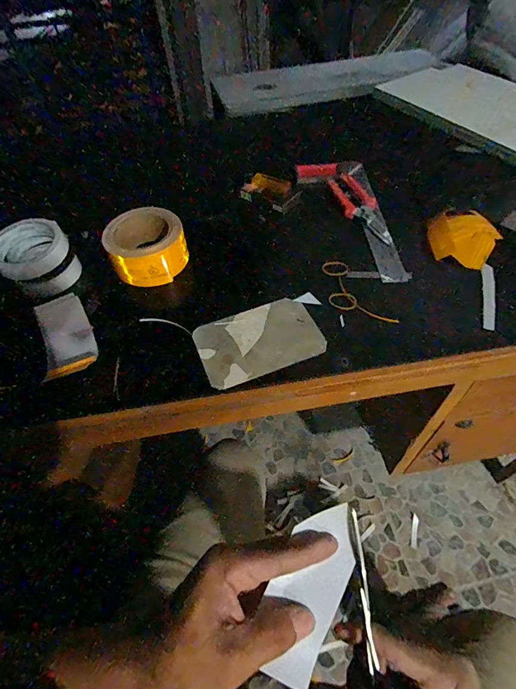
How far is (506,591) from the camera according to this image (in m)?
0.92

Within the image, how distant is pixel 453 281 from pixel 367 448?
2.462ft

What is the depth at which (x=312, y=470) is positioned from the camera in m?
1.11

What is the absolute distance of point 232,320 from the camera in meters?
0.49

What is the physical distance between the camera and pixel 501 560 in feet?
3.12

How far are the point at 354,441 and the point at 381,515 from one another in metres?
0.22

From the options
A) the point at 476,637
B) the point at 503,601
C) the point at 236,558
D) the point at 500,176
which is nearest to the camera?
the point at 236,558

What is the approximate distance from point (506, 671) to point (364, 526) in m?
0.57

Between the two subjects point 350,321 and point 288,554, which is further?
point 350,321

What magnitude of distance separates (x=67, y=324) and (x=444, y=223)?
21.25 inches

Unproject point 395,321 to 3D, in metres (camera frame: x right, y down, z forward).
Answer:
(0.177, -0.030, 0.483)

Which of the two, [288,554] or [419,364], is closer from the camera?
[288,554]

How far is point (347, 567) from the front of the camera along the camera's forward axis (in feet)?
0.89

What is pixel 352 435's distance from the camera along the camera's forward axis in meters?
1.17

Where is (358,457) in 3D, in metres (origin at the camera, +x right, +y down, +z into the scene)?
(0.300, 0.340, 1.125)

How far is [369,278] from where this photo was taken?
523 mm

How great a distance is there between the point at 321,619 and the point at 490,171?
70.2 cm

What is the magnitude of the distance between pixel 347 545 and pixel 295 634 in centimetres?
6.7

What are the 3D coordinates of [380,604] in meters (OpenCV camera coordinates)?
(0.304, 0.647, 0.935)

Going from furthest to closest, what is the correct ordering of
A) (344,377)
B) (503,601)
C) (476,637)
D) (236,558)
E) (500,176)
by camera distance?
(503,601)
(500,176)
(476,637)
(344,377)
(236,558)

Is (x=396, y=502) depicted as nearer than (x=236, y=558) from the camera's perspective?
No

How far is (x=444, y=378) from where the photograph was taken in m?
0.48

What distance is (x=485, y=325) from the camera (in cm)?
46.9
